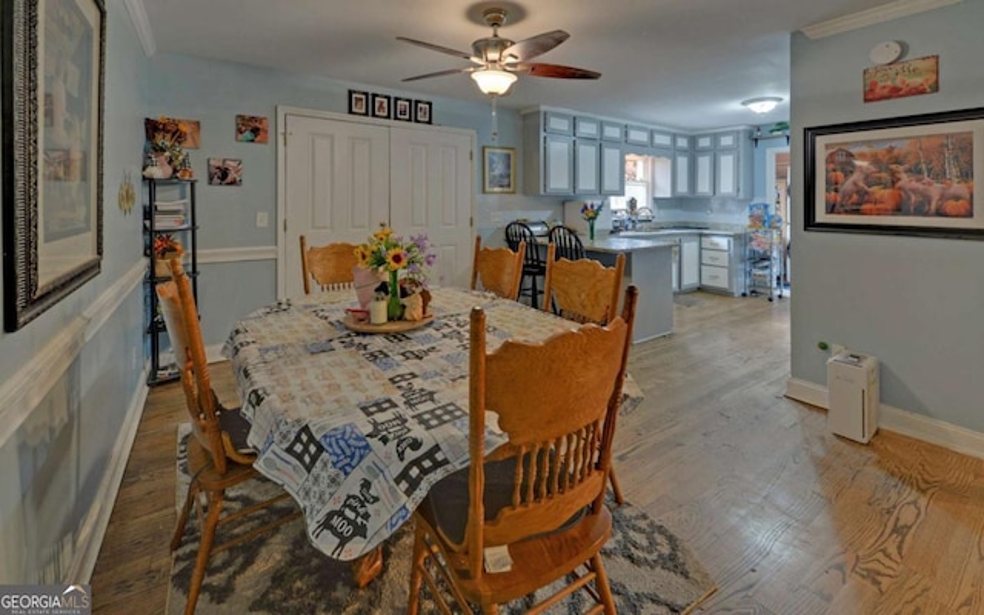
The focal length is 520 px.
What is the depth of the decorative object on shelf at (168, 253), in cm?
356.1
